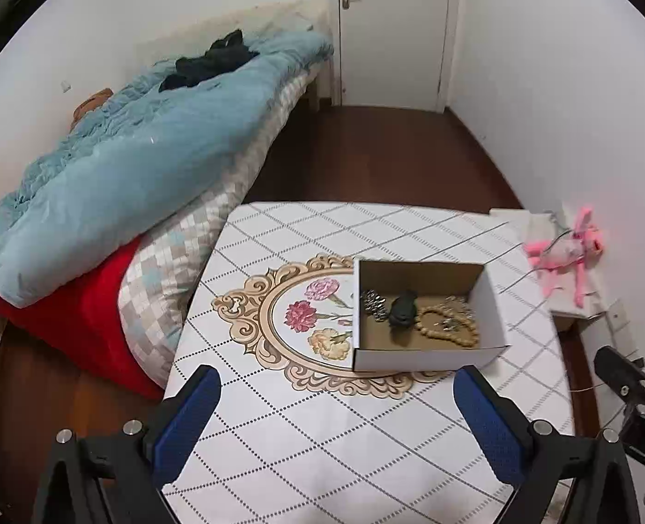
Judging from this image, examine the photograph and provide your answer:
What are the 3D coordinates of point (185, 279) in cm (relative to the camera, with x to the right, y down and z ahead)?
(-23.3, 2.7, 44.4)

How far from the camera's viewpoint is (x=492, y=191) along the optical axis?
1.27 metres

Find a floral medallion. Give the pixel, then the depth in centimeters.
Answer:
(300,321), 36.3 centimeters

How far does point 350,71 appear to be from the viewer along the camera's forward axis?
1.79 metres

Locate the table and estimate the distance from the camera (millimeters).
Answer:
(333,456), 251 millimeters

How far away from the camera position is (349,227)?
472 millimetres

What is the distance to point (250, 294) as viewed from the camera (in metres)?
0.40

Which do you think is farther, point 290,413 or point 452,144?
point 452,144

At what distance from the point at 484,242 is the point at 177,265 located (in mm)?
526

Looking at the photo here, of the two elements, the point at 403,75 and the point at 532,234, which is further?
the point at 403,75

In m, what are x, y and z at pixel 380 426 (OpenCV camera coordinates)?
(0.062, 0.180, 0.270)

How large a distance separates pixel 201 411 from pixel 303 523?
0.24 m

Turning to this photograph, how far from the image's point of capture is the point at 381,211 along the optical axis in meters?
0.50

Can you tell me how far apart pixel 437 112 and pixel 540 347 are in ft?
7.36

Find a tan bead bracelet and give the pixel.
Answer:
(449, 328)

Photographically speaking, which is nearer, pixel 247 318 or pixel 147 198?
pixel 247 318

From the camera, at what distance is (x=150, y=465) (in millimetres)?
53

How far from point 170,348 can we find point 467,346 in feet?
1.39

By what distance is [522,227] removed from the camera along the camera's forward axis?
78.4 cm

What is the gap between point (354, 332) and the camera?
0.27m
